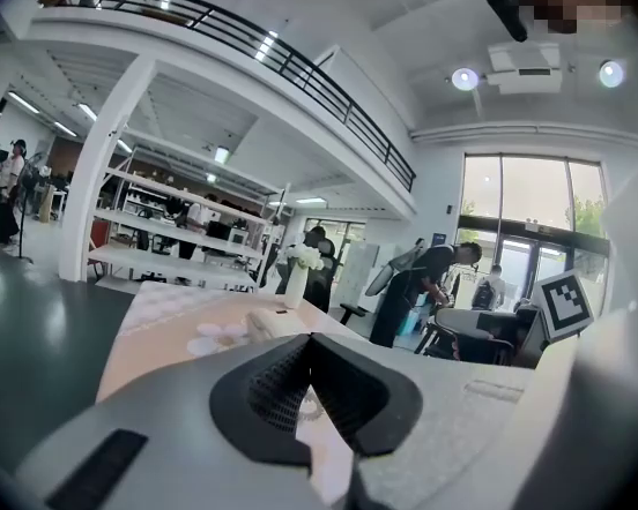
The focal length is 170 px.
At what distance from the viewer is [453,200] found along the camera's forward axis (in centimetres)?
325.9

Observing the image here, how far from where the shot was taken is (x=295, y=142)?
2442 mm

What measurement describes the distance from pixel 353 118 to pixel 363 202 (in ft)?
7.030

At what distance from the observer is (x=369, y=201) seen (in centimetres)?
411.7

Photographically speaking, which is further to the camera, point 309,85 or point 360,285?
point 360,285

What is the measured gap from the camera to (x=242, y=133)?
2.452 metres

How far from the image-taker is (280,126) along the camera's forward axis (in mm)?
1776

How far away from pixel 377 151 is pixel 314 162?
127.7cm

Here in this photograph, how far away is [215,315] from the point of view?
0.453m

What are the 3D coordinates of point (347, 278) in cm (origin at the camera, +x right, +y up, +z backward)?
(69.5, -58.6, -425.9)

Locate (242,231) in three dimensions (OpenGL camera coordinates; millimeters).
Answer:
(-1173, 355, -2503)

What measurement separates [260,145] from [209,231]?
1799mm

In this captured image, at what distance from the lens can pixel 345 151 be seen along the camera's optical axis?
2.265m

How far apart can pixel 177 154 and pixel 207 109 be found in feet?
3.902

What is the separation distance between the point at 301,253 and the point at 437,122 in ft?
18.281

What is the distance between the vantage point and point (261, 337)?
361 mm

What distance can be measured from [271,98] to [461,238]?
4302mm

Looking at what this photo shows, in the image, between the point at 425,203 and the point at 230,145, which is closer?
the point at 230,145

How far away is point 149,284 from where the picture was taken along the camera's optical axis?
1.438 ft

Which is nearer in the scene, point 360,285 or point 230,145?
point 230,145

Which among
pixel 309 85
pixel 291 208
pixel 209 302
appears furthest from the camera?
pixel 291 208

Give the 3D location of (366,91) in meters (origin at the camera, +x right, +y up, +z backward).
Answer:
(1.043, 3.361, -2.705)

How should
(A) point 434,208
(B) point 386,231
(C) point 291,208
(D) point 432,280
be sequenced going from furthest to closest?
(C) point 291,208
(B) point 386,231
(A) point 434,208
(D) point 432,280
